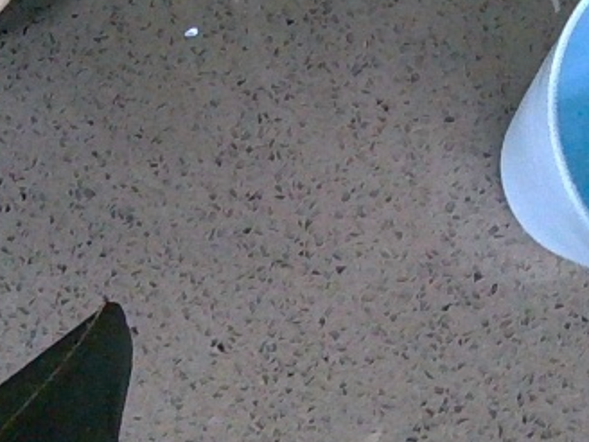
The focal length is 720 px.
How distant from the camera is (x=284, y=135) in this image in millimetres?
219

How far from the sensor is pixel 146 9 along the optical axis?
224 mm

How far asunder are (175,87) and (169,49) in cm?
1.2

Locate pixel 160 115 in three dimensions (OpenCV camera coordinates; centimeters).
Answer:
(-4.1, -3.2, 22.1)

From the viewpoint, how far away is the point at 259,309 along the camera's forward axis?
0.21 meters

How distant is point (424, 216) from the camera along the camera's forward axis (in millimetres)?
215

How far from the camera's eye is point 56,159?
0.22 m

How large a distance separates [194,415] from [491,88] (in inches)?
5.22

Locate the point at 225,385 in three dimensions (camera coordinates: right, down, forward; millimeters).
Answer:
(-20, 48, 214)

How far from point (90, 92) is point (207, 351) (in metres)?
0.09

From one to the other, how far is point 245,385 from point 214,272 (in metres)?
0.03

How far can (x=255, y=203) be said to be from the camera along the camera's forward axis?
21.8 cm

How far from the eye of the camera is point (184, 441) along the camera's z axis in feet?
0.70

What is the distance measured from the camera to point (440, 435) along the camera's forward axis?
0.688 feet

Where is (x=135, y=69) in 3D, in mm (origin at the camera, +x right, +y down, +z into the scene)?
(-49, -47, 223)

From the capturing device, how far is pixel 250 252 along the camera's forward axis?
0.22 meters

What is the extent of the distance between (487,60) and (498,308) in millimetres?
77

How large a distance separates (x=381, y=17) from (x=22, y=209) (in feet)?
0.41
